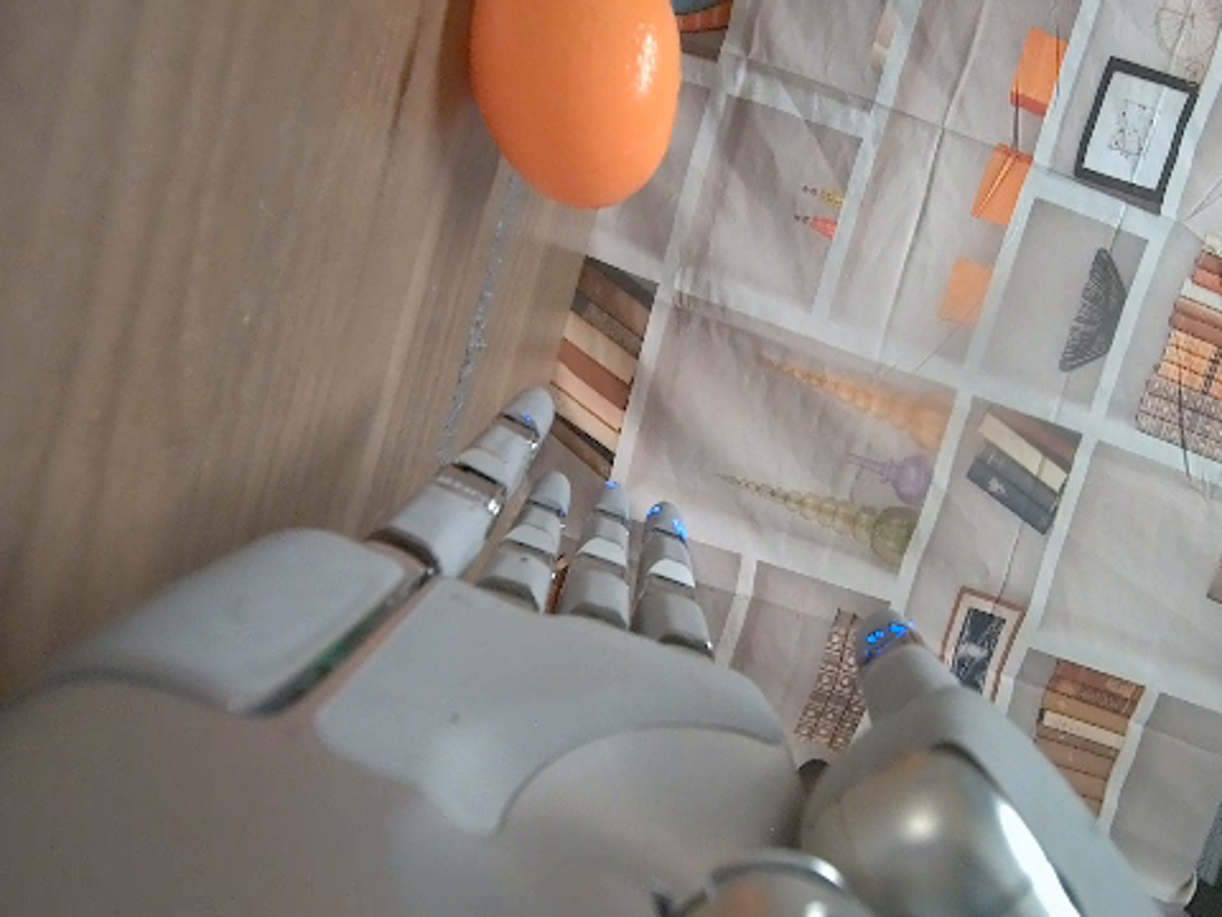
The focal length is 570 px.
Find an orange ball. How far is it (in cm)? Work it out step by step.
Pixel: (574, 59)
Edges: (479, 104), (675, 104)
Apparent span = 675 - 479 = 196 px
Real span ≈ 6.6 cm
Distance from the camera = focal length × real span / apparent span = 570 × 6.6 / 196 = 19.2 cm
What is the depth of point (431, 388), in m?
0.249
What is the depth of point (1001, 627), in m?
0.594
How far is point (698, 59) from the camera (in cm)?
53.2
